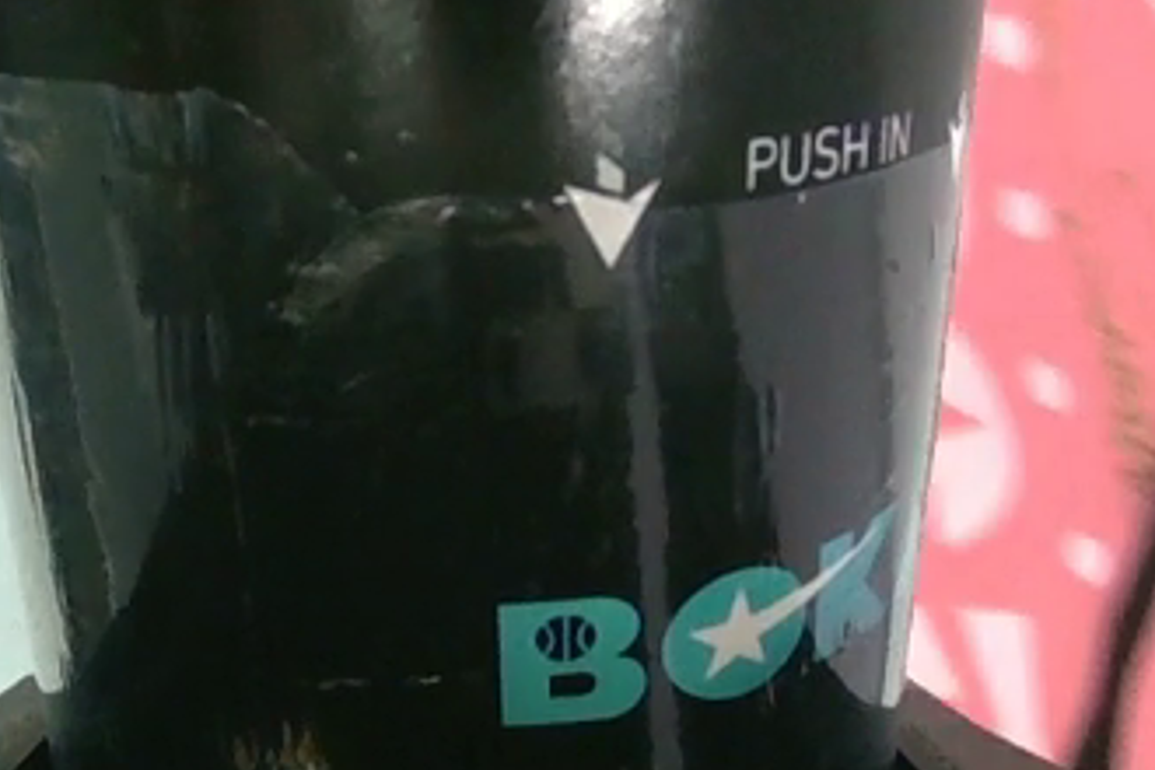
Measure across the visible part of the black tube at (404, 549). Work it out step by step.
Actual span: about 6.0 cm
Endpoints: (26, 549), (915, 549)
Apparent span = 915 - 26 = 889 px
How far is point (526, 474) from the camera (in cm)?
7.5
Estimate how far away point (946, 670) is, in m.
0.40
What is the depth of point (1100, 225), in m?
0.49
